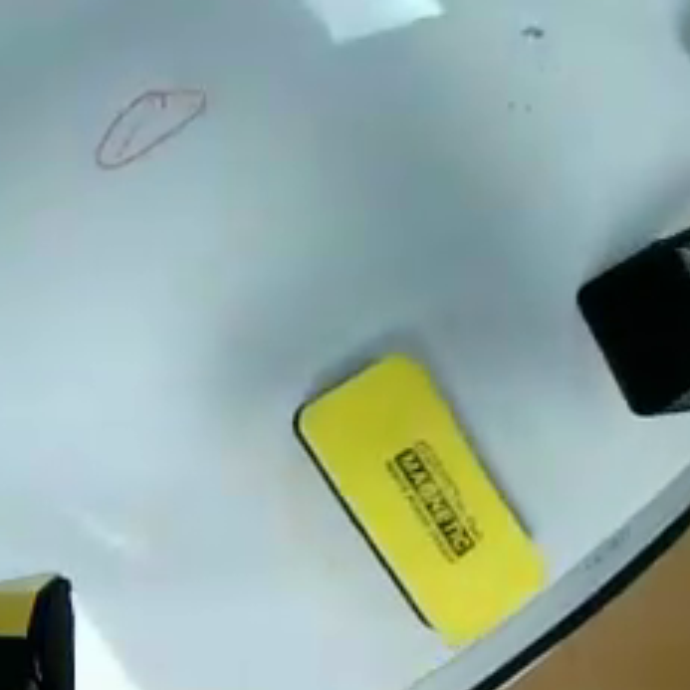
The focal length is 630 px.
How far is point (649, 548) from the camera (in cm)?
28.1
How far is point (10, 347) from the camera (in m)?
0.202
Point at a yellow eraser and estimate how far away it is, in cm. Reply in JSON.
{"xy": [383, 437], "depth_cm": 22.2}
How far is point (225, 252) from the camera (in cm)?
24.0
